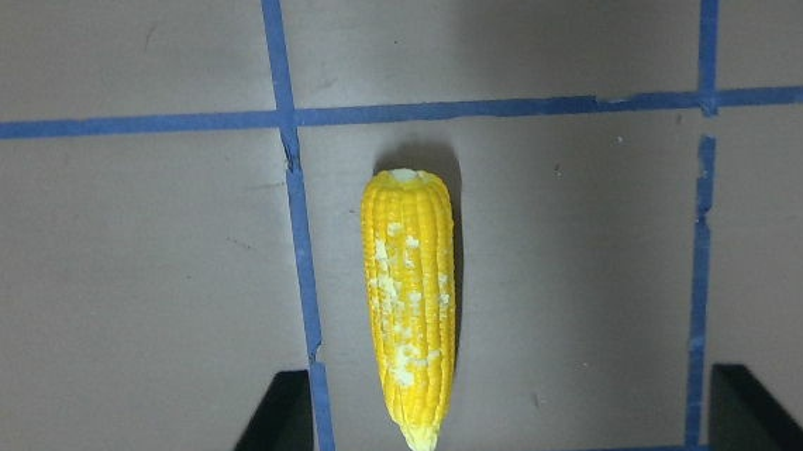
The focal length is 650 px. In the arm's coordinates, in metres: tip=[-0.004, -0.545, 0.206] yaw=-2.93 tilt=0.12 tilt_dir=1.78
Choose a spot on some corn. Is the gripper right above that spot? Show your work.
Corn: pixel (405, 209)
Going straight down, the gripper lands at: (478, 157)
Offset right in the image: about -0.039 m
Offset up in the image: about -0.015 m
Image right, in the arm's axes = (cos(yaw), sin(yaw)) = (cos(-2.93), sin(-2.93)) = (-0.978, -0.210)
Image up, in the arm's axes = (-sin(yaw), cos(yaw)) = (0.210, -0.978)
Move = offset right * image right + offset up * image up = -0.039 * (-0.978, -0.210) + (-0.015) * (0.210, -0.978) = (0.035, 0.023) m
New position = tip + move = (-0.004, -0.545) + (0.035, 0.023) = (0.031, -0.522) m
Distance to move = sqrt(0.035^2 + 0.023^2) = 0.042 m
Lined up (within 0.02 m)? 0.042 >= 0.02, so no
